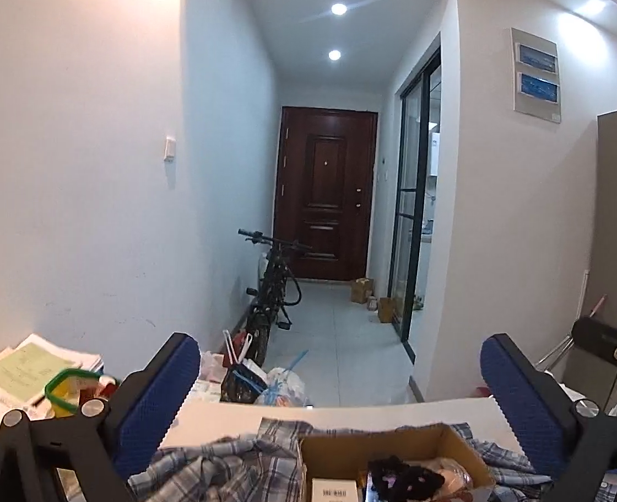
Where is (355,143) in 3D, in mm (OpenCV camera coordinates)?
(564, -1334, 4027)

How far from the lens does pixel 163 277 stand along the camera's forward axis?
131.9cm

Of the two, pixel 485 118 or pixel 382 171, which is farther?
pixel 382 171

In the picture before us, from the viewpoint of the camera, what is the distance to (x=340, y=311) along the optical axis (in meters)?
3.29

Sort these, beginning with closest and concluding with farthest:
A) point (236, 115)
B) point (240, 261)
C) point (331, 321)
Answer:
point (236, 115) < point (240, 261) < point (331, 321)

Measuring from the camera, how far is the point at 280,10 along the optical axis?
2022mm

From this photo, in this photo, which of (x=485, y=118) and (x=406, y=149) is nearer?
(x=485, y=118)

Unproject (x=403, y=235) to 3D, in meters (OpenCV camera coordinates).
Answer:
(0.829, -0.135, 2.884)

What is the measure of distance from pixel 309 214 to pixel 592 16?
3.66 meters

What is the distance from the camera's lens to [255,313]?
6.813 feet

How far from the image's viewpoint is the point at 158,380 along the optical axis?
8.5 cm

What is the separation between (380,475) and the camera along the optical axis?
350 mm

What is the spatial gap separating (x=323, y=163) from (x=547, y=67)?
118.40 inches

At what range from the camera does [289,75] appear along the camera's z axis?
11.631ft

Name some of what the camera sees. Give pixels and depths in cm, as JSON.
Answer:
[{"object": "small white carton", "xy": [334, 494], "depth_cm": 30.1}, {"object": "blue plaid shirt", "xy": [232, 488], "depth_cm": 33.7}, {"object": "open cardboard box", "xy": [397, 499], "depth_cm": 29.0}]

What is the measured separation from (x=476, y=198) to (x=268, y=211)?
266.8 cm

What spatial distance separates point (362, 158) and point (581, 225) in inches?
115.60

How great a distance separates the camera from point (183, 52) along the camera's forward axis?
118.5cm
